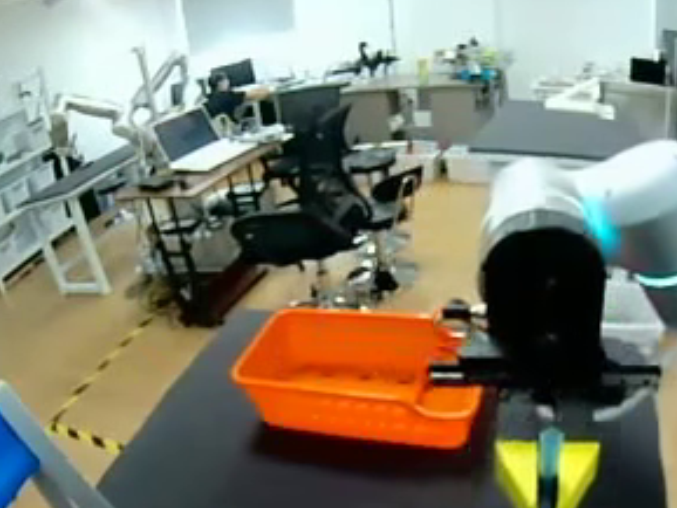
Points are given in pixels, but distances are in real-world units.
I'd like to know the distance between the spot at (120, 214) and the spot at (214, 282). about 8 feet
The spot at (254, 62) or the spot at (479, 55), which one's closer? the spot at (479, 55)
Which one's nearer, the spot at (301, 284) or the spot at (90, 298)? the spot at (301, 284)
